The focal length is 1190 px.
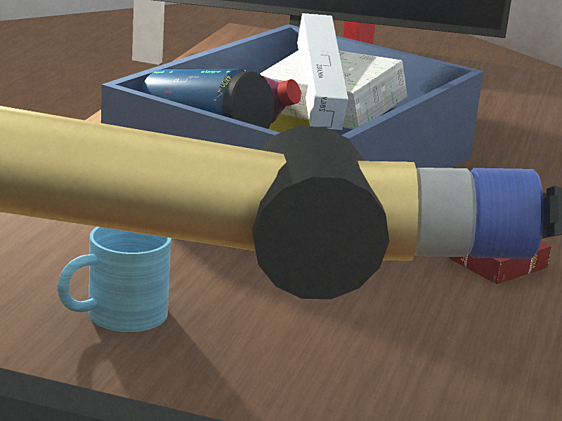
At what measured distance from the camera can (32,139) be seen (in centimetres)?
77.2

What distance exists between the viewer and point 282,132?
0.869m

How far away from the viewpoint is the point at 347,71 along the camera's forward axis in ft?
4.843

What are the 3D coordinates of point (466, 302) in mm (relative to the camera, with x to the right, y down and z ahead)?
(186, 92, 1195)

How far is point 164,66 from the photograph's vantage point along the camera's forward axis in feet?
4.743

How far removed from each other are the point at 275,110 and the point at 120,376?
492 mm

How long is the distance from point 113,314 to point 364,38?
2.055 metres

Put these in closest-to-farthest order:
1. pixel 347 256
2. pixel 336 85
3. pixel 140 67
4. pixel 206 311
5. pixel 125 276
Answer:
pixel 347 256, pixel 125 276, pixel 206 311, pixel 336 85, pixel 140 67

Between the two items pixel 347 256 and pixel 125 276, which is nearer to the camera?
pixel 347 256

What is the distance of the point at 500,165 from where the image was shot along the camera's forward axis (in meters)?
1.562

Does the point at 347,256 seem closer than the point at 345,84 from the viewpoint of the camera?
Yes

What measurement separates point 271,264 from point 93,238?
13.12 inches

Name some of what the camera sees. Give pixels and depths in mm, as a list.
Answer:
- mug (122,280): 1065 mm

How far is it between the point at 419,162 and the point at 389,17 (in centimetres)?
38.4

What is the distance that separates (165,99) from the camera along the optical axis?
4.365 ft

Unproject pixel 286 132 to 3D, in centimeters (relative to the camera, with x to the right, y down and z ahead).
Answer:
(0.4, -5.7, 86.6)

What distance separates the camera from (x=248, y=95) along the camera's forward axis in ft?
4.369

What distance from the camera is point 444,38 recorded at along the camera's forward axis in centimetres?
498.6
